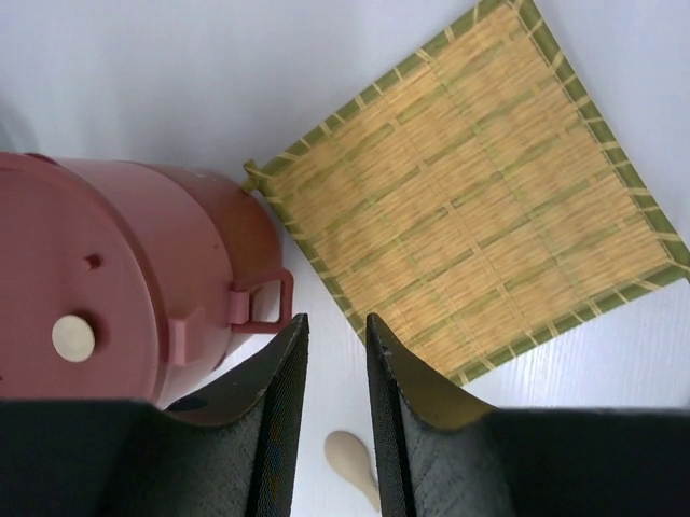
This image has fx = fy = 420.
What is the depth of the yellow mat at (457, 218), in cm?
27.7
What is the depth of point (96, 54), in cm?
33.3
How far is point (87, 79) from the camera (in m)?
0.339
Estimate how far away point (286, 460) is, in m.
0.093
